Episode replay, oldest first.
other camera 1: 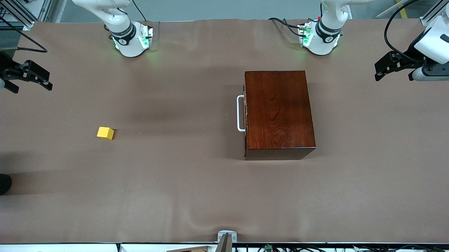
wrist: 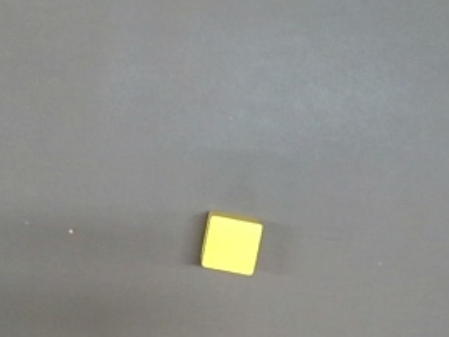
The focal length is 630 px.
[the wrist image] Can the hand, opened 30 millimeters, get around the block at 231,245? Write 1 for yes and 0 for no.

0

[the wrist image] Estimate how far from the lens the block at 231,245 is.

581 millimeters

